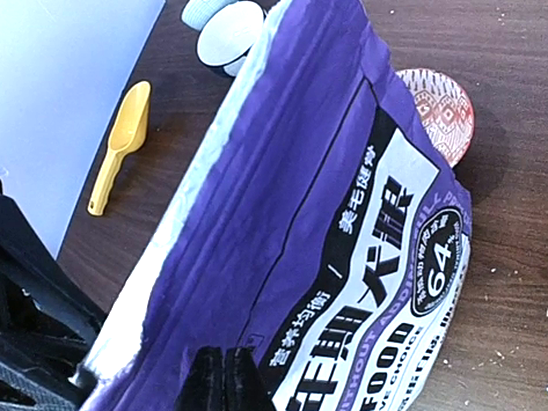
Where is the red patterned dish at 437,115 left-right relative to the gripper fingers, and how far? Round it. The side-to-side move that centers the gripper on the red patterned dish at 437,115 is 0.22 m right.
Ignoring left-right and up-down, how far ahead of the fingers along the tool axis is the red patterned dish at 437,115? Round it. To be level with the red patterned dish at 437,115, the gripper must still advance 0.27 m.
